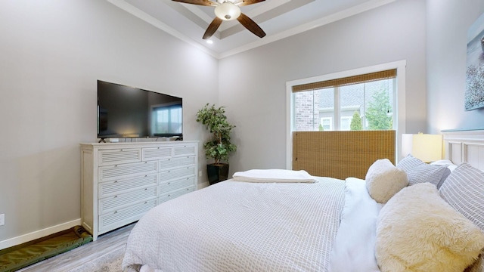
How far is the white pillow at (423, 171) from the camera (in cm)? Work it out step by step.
Endpoints: (397, 165), (444, 180)
Actual size ≈ 33.8 cm
Size in pixels = √((444 - 397)² + (180 - 165)²) = 49 px
Focal length ≈ 190 px
Depth = focal length × actual size / size in pixels = 190 × 33.8 / 49 = 131.1 cm
